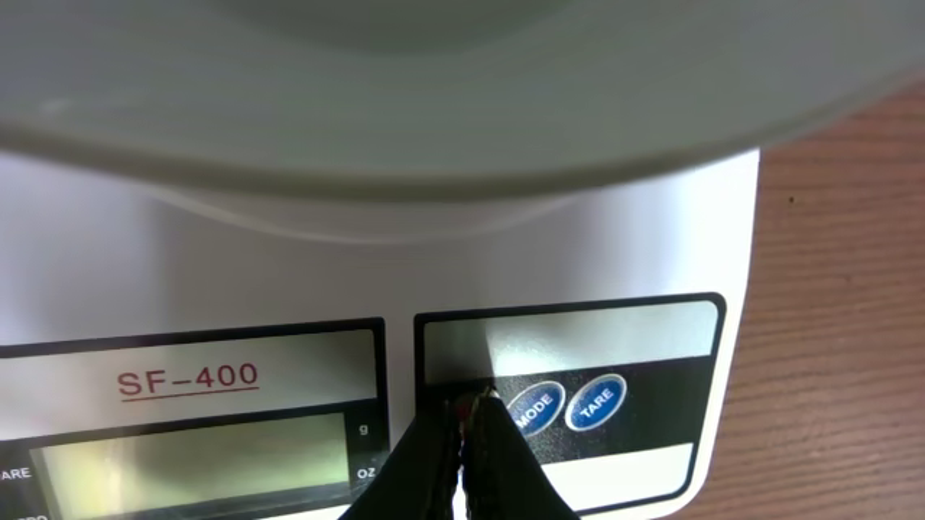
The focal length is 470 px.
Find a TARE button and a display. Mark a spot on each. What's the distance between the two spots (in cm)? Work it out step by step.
TARE button: pixel (596, 400), depth ≈ 10.2 cm
Display: pixel (190, 462), depth ≈ 8.6 cm
Difference across the image ≈ 8.0 cm
Depth difference = 10.2 - 8.6 = 1.6 cm
Distance = √(difference across the image² + depth difference²) = √(8.0² + 1.6²) = 8.2 cm
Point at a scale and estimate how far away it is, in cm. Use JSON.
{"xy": [218, 275], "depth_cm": 7.8}
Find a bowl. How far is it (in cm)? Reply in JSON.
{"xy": [435, 72], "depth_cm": 8.5}
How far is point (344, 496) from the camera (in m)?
0.10
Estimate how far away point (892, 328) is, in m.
0.14
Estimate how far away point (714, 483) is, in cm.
13.8
